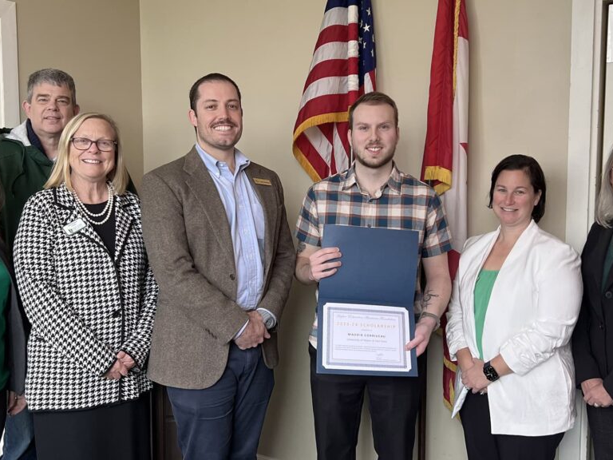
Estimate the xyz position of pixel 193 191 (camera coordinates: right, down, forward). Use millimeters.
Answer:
(-391, -134, 2173)

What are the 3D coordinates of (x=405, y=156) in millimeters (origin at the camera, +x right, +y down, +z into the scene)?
(461, -339, 2932)

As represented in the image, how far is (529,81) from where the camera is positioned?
2623 mm

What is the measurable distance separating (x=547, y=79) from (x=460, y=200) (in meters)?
0.60

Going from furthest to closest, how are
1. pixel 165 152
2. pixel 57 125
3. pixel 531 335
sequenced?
pixel 165 152
pixel 57 125
pixel 531 335

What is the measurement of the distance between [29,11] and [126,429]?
212cm

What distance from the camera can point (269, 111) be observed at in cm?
330

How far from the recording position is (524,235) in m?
2.16

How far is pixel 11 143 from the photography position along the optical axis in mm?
2529

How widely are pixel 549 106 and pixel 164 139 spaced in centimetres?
212

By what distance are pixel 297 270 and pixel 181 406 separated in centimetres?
64

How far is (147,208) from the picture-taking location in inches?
84.3

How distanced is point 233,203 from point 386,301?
65 cm

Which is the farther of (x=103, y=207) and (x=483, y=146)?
(x=483, y=146)

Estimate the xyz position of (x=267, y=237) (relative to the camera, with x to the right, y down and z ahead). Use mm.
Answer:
(-142, 28, 2301)

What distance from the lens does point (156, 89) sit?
12.1 ft

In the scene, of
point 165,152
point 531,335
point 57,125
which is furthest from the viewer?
point 165,152

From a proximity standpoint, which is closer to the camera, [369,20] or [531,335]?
[531,335]

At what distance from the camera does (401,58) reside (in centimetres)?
291

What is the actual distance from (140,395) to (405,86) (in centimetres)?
177

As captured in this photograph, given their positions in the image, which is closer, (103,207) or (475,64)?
(103,207)

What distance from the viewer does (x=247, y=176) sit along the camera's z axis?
2352 mm

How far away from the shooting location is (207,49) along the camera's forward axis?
349cm
